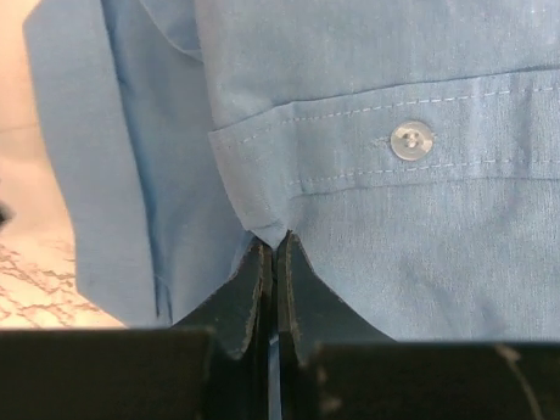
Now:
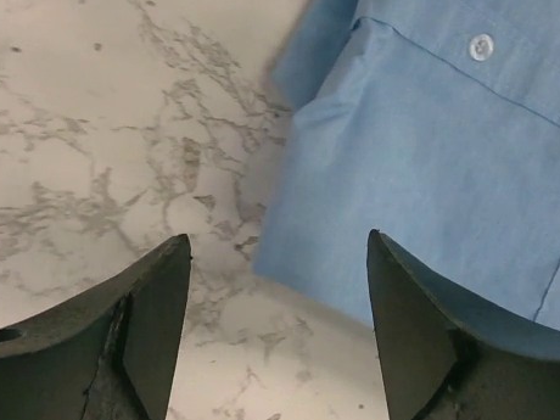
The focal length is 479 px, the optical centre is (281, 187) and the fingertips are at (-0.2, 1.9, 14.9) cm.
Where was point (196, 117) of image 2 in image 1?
[14, 312]
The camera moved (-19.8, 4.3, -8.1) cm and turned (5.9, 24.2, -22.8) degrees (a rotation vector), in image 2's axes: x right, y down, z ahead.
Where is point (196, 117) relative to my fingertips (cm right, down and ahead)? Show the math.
Same point in image 1: (14, 312)
Lens distortion: small
With the camera's turn undone = (14, 312) rotated by (-5.9, -24.2, 22.8) degrees = (-438, 212)
Disparity in x = -438 - 196 = -634 px
Pixels from centre = -438 - 281 = -719 px
Depth = (focal length * move right - pixels from centre * move ahead) / disparity = (479 * (-19.8) - (-719) * (-8.1)) / (-634) = (-9484.2 - 5823.9) / (-634) = -15308.1 / (-634) = 24.1 cm
Right of the camera = (x - centre x) * depth / focal length = (196 - 281) * 24.1 / 479 = -4.3 cm
Down from the camera = (y - centre y) * depth / focal length = (117 - 187) * 24.1 / 479 = -3.5 cm
Offset = (right, down, depth) - fingertips = (-4.3, -3.5, 24.1) - (-0.2, 1.9, 14.9) = (-4.1, -5.4, 9.2) cm
Between the fingers? no
